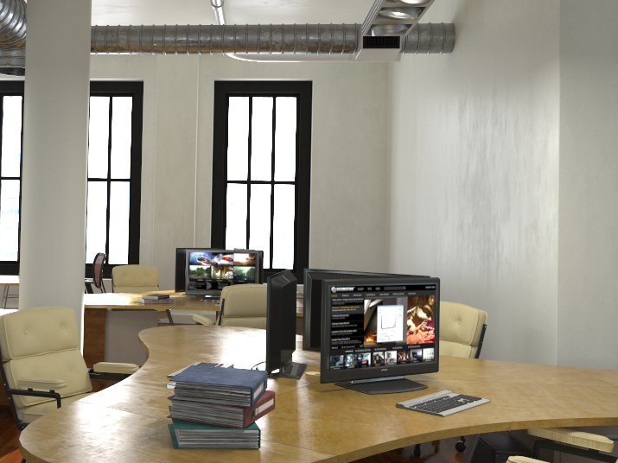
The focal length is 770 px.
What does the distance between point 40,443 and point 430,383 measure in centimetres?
222

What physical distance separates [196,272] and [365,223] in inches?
184

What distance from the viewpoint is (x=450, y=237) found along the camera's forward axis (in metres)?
8.48

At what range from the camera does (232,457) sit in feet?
8.75

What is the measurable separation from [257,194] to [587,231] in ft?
48.6

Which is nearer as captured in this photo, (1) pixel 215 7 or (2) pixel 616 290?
(2) pixel 616 290

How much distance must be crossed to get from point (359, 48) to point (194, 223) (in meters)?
4.92

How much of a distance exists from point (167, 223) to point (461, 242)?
5.45 metres

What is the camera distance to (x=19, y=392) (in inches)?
162

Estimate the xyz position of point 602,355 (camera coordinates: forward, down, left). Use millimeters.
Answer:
(5660, 832, -1936)

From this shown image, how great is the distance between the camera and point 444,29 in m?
8.41

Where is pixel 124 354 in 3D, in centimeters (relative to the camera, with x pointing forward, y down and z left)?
(779, 128, 191)

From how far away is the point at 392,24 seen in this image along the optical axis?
204 inches

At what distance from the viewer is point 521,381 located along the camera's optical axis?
445 cm

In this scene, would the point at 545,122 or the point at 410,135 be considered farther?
the point at 410,135

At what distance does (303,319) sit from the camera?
191 inches

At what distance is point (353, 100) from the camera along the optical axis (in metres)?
12.5

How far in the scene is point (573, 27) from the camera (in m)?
5.64

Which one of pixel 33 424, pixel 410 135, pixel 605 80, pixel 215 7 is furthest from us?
pixel 410 135

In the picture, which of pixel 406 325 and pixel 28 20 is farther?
pixel 28 20

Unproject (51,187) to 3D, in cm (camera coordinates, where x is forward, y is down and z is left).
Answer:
(566, -34, 197)

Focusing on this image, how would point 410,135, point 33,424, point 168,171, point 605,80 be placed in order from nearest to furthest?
point 33,424 → point 605,80 → point 410,135 → point 168,171

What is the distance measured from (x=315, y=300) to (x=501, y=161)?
2793mm
